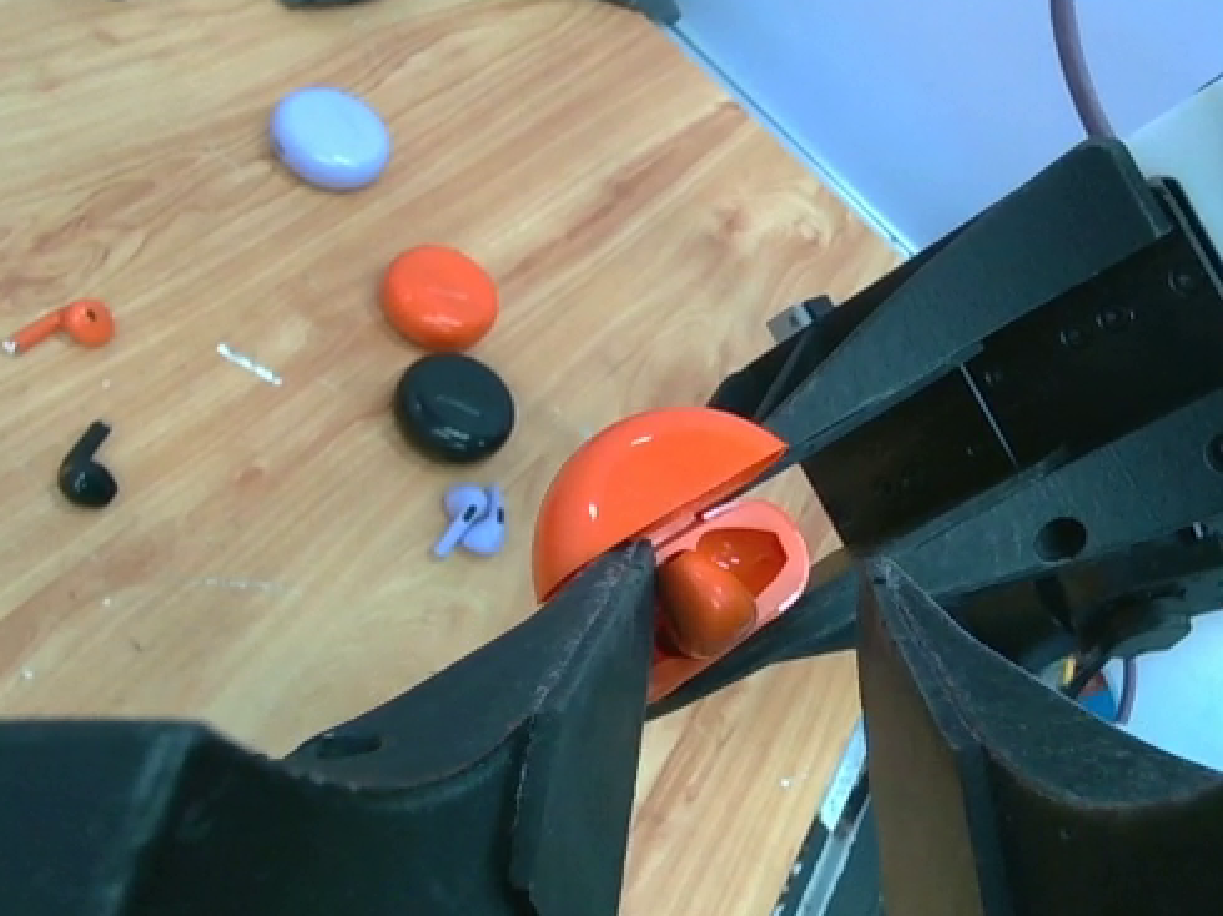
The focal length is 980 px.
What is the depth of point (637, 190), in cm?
54.8
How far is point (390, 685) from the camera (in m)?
0.348
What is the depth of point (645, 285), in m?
0.515
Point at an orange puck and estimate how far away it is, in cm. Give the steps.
Location: (435, 293)
Opposite edges: (398, 258), (477, 337)
Size in the image = sqrt((477 - 398)^2 + (337 - 258)^2) = 112 px
Real size: about 4.7 cm
Distance from the camera = focal length * real size / size in the image = 980 * 4.7 / 112 = 41.1 cm
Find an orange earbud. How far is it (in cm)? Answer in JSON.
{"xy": [86, 323], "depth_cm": 34.0}
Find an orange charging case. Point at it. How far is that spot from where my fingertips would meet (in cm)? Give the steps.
Where the fingertips would meet: at (749, 572), depth: about 14.9 cm
Orange charging case: at (652, 477), depth: about 14.5 cm
Forward = object depth - fingertip depth = 14.5 - 14.9 = -0.4 cm
Right of the fingertips: about -1.4 cm
Down from the fingertips: about -1.4 cm
Total distance = sqrt(forward^2 + right^2 + down^2) = sqrt((-0.4)^2 + (-1.4)^2 + (-1.4)^2) = 2.0 cm
